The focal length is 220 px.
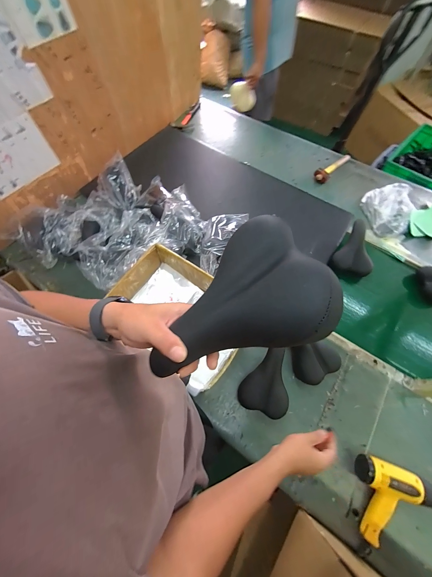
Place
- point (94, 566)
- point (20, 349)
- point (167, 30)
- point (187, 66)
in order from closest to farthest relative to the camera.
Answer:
point (94, 566), point (20, 349), point (167, 30), point (187, 66)

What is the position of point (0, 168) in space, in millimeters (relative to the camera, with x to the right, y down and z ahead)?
(-800, -443, 815)

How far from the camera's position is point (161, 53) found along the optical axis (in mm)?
1047

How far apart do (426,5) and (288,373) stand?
6.145ft

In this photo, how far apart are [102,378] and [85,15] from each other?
1.238 meters

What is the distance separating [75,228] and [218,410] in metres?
0.887

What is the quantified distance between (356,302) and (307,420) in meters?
0.725

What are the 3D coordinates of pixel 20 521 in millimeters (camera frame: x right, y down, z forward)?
(-119, 141, 134)

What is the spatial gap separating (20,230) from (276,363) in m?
1.189

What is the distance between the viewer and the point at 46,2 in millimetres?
694

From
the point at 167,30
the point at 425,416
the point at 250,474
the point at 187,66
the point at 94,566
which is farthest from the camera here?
the point at 187,66

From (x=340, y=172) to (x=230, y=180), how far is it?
23.56 inches

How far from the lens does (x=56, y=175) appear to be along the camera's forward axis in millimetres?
980

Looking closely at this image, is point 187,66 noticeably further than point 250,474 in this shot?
Yes

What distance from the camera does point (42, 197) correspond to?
983mm

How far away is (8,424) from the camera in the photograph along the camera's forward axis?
159mm

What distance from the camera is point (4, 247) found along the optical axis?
3.170 feet

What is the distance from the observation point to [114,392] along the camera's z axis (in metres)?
0.267

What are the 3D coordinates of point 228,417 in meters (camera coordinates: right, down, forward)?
(0.042, 0.426, 0.728)

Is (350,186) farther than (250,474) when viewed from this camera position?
Yes

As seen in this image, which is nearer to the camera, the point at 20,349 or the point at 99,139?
the point at 20,349

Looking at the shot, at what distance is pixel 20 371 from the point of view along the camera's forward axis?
0.190m

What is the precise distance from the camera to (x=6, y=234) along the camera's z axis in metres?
0.945
